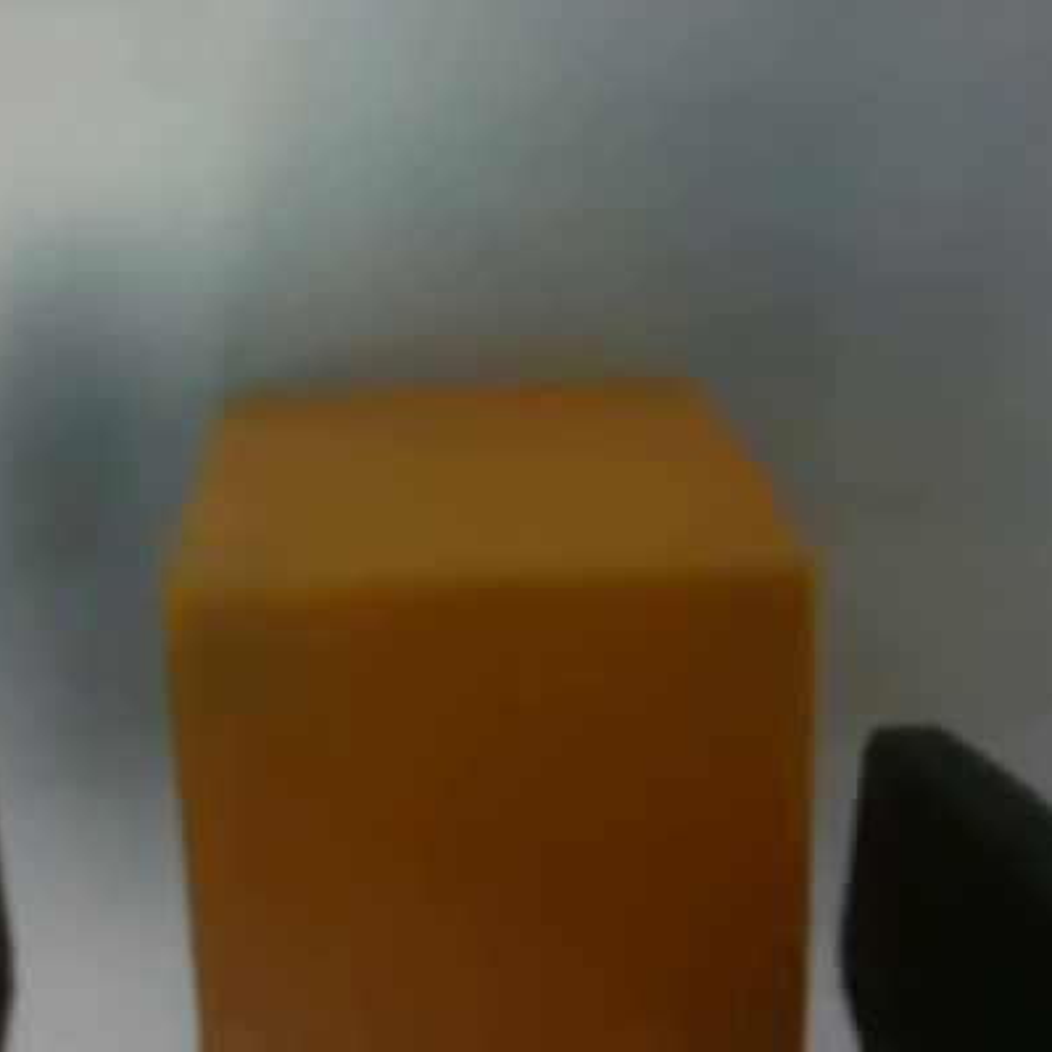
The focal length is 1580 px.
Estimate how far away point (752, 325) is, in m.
0.12
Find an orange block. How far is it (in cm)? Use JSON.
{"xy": [494, 642], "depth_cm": 9.4}
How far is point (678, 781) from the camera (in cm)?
9.6
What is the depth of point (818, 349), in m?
0.12
